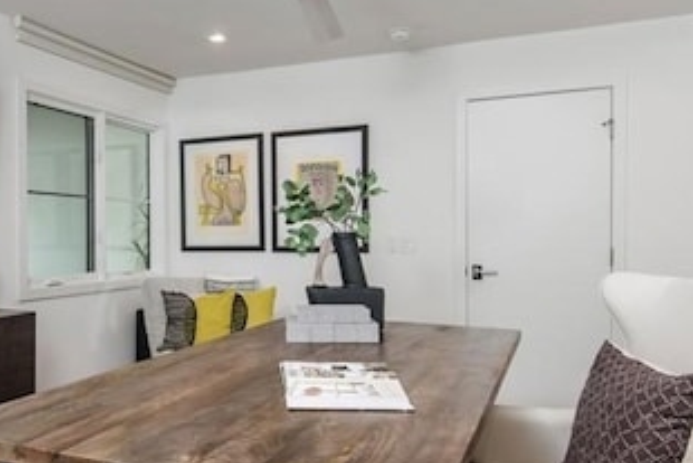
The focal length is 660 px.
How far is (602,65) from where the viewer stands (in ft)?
13.7

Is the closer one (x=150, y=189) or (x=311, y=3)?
(x=311, y=3)

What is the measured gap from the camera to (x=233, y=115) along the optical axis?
15.9 ft

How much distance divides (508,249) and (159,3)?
98.8 inches

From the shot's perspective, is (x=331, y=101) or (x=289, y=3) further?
(x=331, y=101)

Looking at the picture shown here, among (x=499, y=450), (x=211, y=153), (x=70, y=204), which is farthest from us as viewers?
(x=211, y=153)

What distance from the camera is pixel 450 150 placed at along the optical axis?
4405 millimetres

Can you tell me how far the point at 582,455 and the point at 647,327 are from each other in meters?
0.47

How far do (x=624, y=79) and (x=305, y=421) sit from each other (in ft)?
11.4

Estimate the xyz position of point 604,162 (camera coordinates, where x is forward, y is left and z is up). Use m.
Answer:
(4.17, -1.44, 0.40)

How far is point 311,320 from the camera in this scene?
227 cm

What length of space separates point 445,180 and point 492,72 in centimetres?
71

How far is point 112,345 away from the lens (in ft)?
13.9

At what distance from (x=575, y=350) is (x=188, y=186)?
2.81 m

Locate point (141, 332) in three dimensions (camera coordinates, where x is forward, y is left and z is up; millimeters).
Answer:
(4360, 1407, -688)

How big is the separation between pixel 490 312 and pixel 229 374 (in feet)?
9.46

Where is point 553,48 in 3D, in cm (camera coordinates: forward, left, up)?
(425, -118, 109)

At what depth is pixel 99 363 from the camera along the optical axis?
4.13 m

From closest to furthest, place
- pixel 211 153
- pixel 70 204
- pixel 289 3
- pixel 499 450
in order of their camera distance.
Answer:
pixel 499 450 → pixel 289 3 → pixel 70 204 → pixel 211 153

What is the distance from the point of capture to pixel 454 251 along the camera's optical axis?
14.3 ft

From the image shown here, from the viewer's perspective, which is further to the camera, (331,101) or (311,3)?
(331,101)

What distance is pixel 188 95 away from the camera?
4.94 m

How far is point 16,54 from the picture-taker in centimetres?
346
